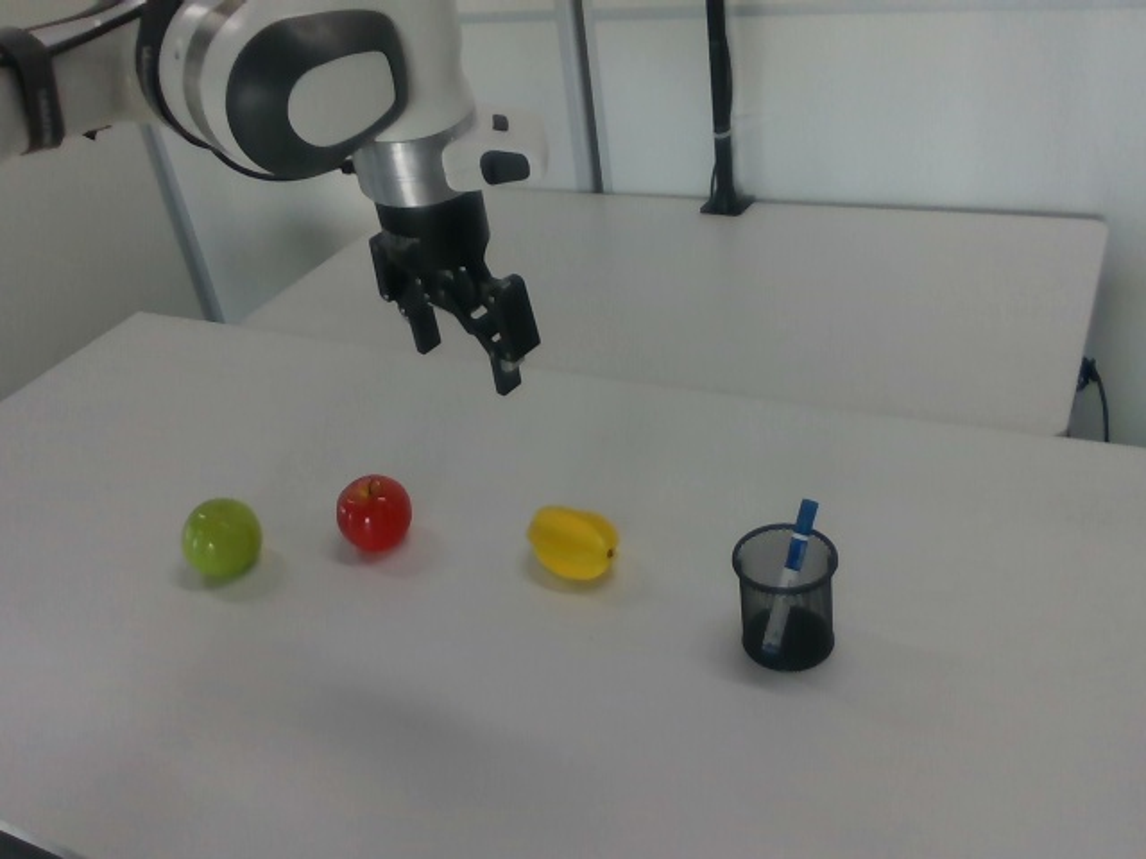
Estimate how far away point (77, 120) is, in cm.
63.6
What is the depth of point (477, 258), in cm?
76.6
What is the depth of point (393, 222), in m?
0.74
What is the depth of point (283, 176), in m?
0.63
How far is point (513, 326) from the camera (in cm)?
77.0
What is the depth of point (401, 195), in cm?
71.1
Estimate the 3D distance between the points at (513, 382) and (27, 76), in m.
0.37
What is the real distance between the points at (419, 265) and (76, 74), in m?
0.24
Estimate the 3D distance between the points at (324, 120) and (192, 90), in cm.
7.7
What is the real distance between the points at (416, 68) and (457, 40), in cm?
3.8
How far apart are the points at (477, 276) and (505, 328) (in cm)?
4.4
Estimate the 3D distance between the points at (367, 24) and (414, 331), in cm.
29.1
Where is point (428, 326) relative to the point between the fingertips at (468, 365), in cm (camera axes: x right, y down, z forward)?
-3.3, -3.2, 1.2
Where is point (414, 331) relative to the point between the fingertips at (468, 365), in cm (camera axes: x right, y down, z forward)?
-4.3, -2.7, 0.4
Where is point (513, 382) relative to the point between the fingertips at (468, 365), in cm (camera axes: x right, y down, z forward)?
3.8, 1.5, -4.2
